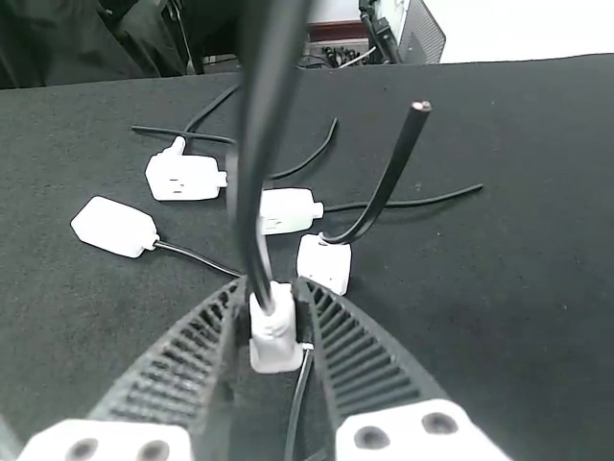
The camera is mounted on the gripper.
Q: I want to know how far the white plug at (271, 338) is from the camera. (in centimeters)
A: about 12.3 cm
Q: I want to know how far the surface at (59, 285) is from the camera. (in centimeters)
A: about 27.3 cm
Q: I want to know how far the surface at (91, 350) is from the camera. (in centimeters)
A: about 25.1 cm
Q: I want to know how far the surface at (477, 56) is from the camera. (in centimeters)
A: about 73.7 cm
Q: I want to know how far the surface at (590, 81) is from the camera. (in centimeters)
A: about 38.5 cm
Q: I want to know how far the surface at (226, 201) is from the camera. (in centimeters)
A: about 31.0 cm
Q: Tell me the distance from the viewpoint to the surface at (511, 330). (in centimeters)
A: about 25.9 cm
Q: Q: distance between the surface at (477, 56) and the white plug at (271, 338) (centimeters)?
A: about 75.0 cm
